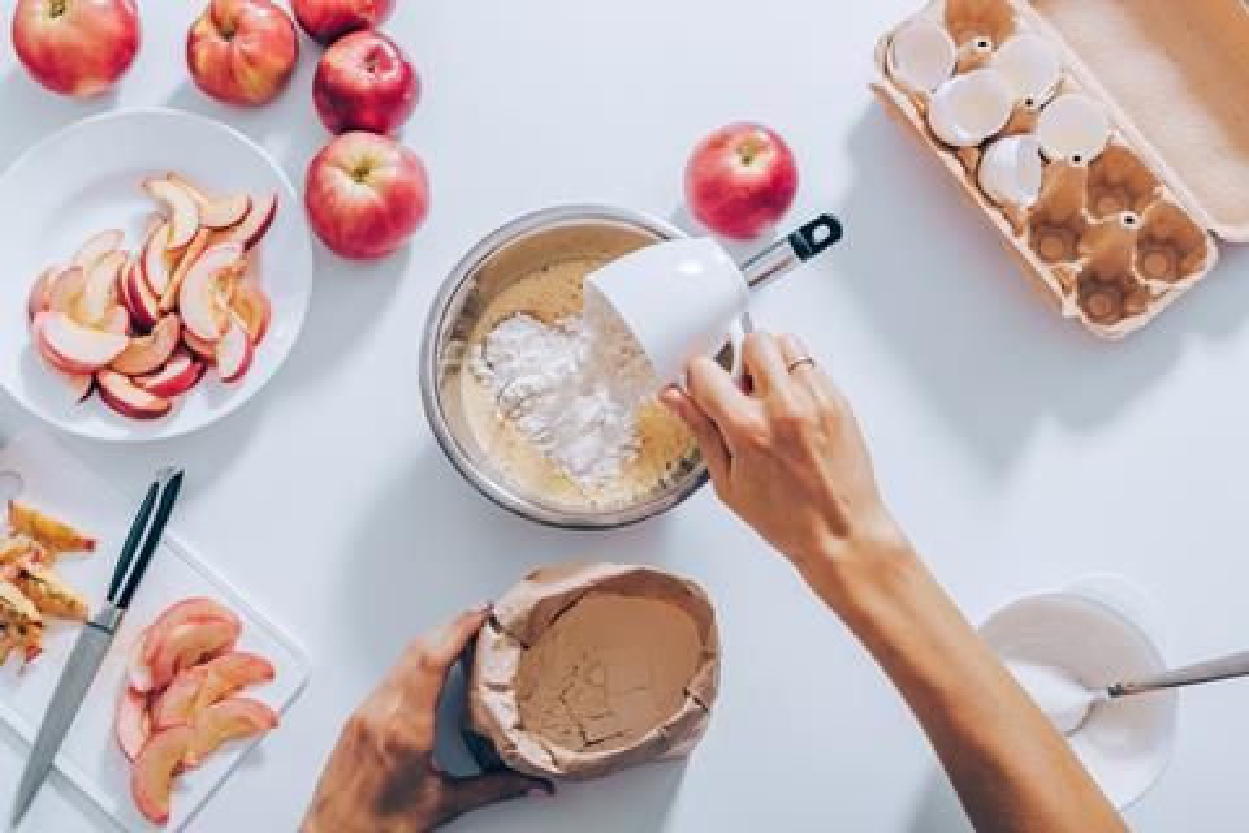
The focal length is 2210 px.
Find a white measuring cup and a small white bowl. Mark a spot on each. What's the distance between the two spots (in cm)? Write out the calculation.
White measuring cup: pixel (698, 292), depth: about 128.1 cm
Small white bowl: pixel (1099, 659), depth: about 141.2 cm
Offset across the image: about 34.5 cm
Depth offset = 141.2 - 128.1 = 13.1 cm
Total distance = sqrt(offset across the image^2 + depth offset^2) = sqrt(34.5^2 + 13.1^2) = 36.9 cm
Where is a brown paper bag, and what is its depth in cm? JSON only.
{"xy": [597, 675], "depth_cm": 136.7}
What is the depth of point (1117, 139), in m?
1.433
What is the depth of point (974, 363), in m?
1.466
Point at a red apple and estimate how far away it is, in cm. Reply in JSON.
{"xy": [365, 196], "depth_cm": 139.5}
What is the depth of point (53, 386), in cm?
139.7
